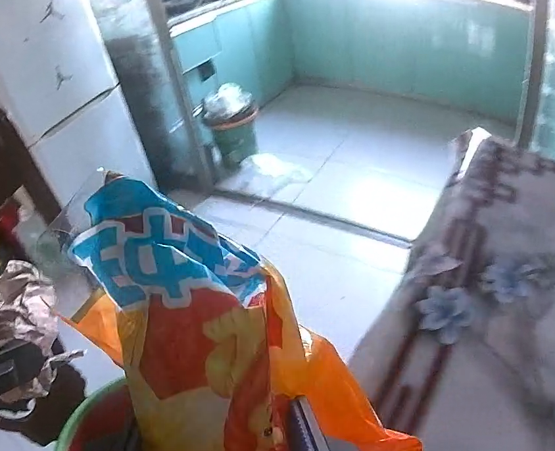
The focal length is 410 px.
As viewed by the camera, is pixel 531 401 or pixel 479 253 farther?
pixel 479 253

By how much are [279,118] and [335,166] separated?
25.56 inches

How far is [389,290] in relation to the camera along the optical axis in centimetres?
131.8

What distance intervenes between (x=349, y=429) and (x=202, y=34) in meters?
1.976

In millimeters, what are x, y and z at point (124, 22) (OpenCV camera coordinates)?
(-573, -858, 1422)

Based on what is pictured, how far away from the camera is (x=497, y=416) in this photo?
268mm

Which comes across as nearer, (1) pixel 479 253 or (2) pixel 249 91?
(1) pixel 479 253

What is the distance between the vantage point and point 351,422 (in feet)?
0.392

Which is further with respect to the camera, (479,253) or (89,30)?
(89,30)

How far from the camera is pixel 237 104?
6.108 ft

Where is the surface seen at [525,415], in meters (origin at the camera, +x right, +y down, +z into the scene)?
(0.214, 0.141, 0.264)

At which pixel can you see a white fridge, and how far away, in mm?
(34, 62), 1117 mm

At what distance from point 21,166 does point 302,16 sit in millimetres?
2478

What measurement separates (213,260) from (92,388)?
1276mm

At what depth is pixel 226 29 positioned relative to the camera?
197.7 centimetres

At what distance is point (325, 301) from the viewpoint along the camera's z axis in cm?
131.4

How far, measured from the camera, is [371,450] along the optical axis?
0.397ft

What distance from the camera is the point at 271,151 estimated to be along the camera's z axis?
2098mm

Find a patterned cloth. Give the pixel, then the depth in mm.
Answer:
(547, 326), 326 mm

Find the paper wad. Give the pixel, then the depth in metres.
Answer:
[1, 313], 0.160 metres
